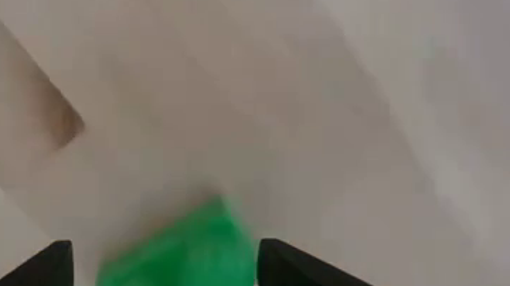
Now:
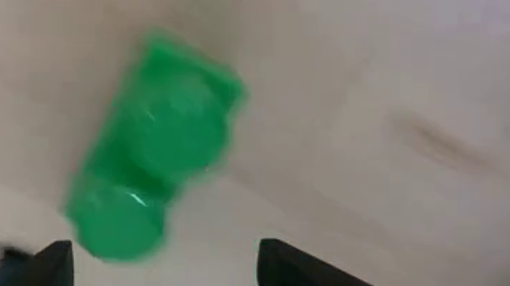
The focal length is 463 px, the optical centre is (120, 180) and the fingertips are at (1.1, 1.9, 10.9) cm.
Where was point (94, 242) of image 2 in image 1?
out of view
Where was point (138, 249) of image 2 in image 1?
out of view
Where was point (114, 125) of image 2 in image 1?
[162, 250]
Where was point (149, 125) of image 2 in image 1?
[203, 268]
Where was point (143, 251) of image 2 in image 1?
out of view
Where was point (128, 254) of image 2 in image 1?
out of view
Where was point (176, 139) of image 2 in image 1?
out of view
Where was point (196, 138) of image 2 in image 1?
out of view
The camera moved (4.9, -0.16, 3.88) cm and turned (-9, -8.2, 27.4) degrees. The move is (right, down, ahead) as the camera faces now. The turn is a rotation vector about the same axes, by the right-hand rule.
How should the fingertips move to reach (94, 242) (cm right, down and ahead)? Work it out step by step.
Same point in image 1: out of view, so can't triangulate
Depth ≈ 13.6 cm
Right of the camera = (x − centre x) × depth ÷ focal length = (94 − 120) × 13.6 ÷ 463 = -0.8 cm
Down from the camera = (y − centre y) × depth ÷ focal length = (242 − 180) × 13.6 ÷ 463 = 1.8 cm
From the fingertips = (right, down, depth) − fingertips = (-0.8, 1.8, 13.6) − (1.1, 1.9, 10.9) = (-1.9, -0.1, 2.7) cm
Between the fingers? no
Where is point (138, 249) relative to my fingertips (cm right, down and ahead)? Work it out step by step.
Same point in image 1: out of view, so can't triangulate
Depth ≈ 13.8 cm
Right of the camera = (x − centre x) × depth ÷ focal length = (138 − 120) × 13.8 ÷ 463 = 0.5 cm
Down from the camera = (y − centre y) × depth ÷ focal length = (249 − 180) × 13.8 ÷ 463 = 2.1 cm
From the fingertips = (right, down, depth) − fingertips = (0.5, 2.1, 13.8) − (1.1, 1.9, 10.9) = (-0.6, 0.2, 2.9) cm
Between the fingers? no
